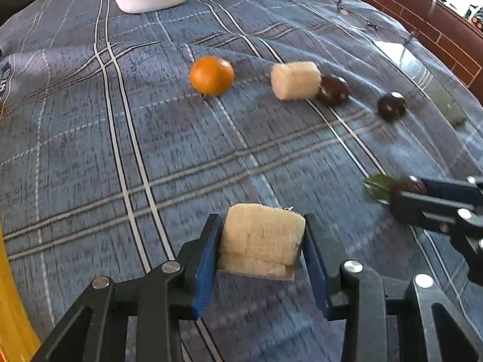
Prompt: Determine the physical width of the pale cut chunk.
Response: That'd be about 0.035 m.

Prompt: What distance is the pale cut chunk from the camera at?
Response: I'd estimate 0.095 m.

